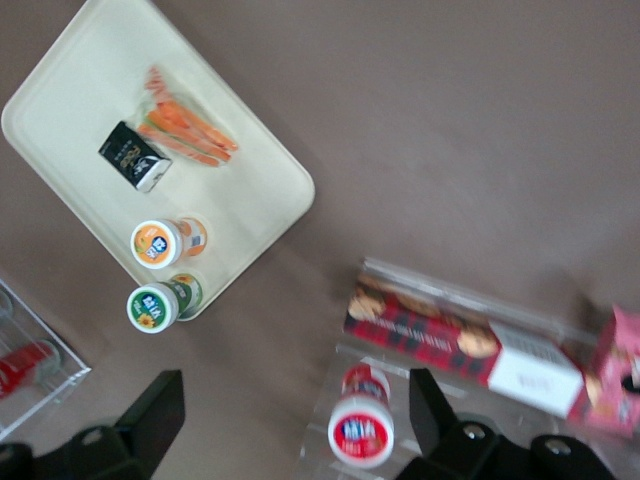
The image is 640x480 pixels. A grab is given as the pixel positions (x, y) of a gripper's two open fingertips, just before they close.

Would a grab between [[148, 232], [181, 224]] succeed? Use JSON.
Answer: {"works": false, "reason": "too_narrow"}

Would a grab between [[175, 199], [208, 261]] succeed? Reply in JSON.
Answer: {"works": false, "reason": "slips"}

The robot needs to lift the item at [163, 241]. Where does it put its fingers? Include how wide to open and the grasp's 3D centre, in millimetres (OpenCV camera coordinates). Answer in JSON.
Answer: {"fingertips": [[160, 210], [175, 272]], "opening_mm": 74, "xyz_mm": [-183, 1, 450]}

